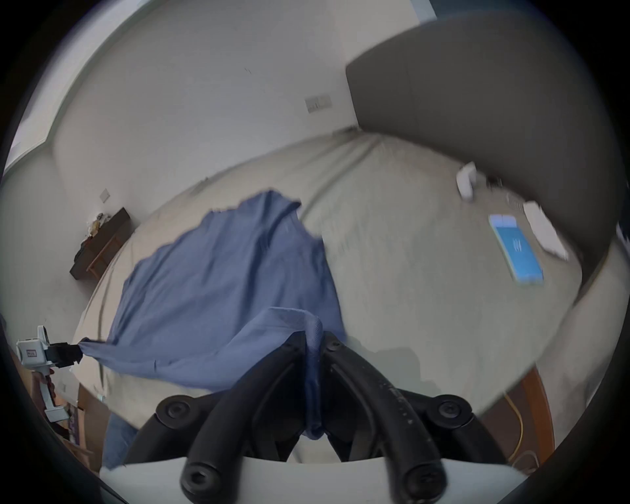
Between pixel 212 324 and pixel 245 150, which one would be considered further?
pixel 245 150

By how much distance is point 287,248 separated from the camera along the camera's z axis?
0.341 m

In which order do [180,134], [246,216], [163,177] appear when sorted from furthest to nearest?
[163,177], [180,134], [246,216]

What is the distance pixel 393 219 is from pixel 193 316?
412 millimetres

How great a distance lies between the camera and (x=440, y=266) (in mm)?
231

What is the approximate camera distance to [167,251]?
1.688ft

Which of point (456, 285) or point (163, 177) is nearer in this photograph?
point (456, 285)

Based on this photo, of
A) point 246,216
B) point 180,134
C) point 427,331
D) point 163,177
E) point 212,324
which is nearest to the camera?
point 427,331

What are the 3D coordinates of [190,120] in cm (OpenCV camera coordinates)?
(-90.2, -95.2, 92.4)

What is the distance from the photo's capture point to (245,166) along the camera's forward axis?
1.059 metres

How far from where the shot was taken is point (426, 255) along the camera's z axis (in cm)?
25.1

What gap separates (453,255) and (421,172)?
32.4 cm

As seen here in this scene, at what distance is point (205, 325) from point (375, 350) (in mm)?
262

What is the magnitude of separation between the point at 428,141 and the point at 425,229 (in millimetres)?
521

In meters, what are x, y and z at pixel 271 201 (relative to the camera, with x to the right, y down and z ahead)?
(-0.125, -0.144, 0.508)

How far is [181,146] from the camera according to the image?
102.3 centimetres

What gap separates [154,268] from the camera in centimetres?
46.4

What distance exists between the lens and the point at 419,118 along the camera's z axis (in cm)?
52.1

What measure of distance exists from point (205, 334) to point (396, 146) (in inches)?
34.15

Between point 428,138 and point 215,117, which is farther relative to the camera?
point 215,117

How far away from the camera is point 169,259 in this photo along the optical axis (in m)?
0.471

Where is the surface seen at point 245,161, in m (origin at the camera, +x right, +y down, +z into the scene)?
(-0.511, -0.663, 1.202)

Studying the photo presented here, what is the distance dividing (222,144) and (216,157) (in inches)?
4.57
